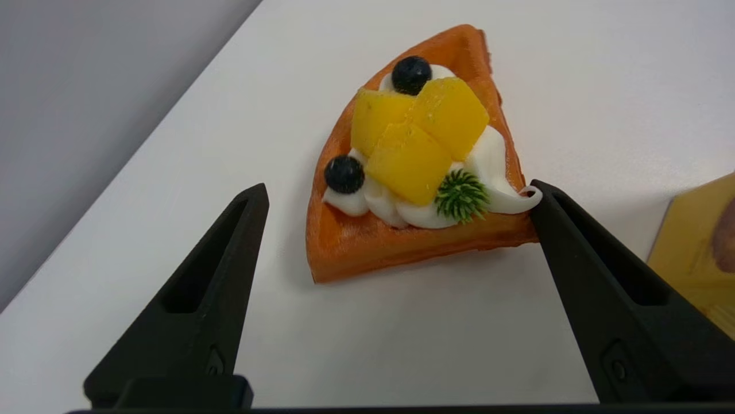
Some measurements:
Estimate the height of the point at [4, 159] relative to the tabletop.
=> Roughly 0.039 meters
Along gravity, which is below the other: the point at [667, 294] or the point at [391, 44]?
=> The point at [391, 44]
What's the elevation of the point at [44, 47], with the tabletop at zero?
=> Roughly 0.056 meters
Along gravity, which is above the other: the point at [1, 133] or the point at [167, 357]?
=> The point at [167, 357]
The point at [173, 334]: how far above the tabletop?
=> Roughly 0.095 meters
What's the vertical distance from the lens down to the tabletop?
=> Roughly 0.161 meters
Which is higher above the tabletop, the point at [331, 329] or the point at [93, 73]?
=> The point at [93, 73]
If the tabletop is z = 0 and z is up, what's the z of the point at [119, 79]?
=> Roughly 0.026 meters
